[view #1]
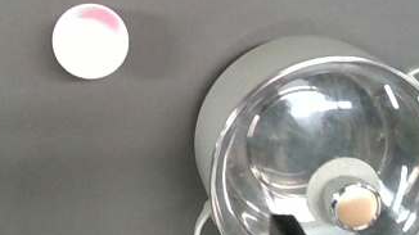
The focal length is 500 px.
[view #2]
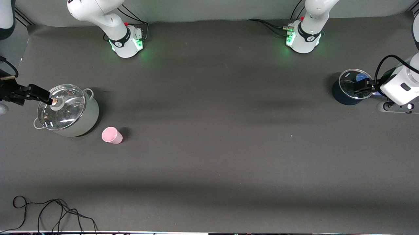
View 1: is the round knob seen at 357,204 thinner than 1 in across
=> no
